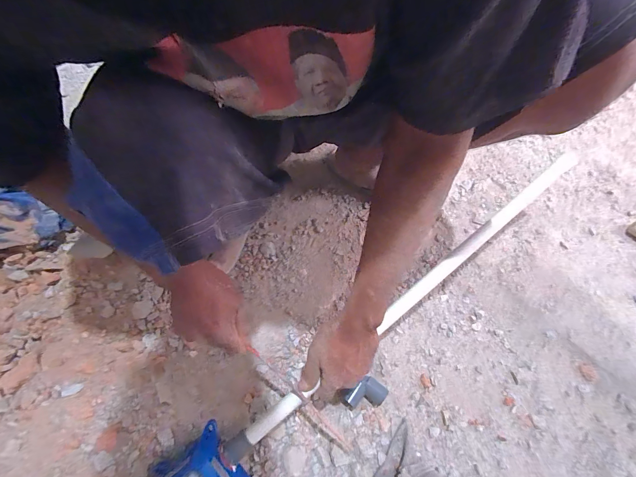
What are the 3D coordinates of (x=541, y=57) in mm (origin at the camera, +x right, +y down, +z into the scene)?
(150, -121, 205)

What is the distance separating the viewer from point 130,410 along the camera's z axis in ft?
1.520

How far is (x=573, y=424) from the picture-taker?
502 mm

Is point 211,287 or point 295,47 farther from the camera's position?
point 211,287

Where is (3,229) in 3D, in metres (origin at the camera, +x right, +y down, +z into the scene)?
(-0.538, -0.015, 0.522)

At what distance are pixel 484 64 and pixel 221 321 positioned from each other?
345 mm

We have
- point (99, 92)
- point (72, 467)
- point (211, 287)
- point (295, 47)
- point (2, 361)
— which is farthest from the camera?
point (2, 361)

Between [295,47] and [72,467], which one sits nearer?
[295,47]

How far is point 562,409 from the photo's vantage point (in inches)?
20.11

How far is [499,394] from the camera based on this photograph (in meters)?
0.517

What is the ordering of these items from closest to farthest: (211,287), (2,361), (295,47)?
(295,47)
(211,287)
(2,361)

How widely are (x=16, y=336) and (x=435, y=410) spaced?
0.701m

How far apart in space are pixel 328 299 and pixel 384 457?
259mm

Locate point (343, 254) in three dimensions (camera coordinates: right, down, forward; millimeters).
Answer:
(51, 32, 601)

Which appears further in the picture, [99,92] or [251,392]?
[251,392]

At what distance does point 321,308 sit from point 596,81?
1.494 feet

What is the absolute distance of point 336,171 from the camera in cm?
66.8

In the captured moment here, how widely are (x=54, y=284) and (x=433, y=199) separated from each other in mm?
655

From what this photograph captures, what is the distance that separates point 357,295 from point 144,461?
39.0cm

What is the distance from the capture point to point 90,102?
16.9 cm

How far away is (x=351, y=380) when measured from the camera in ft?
1.291

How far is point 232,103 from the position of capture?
20.8 centimetres

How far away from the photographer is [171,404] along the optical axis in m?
0.475
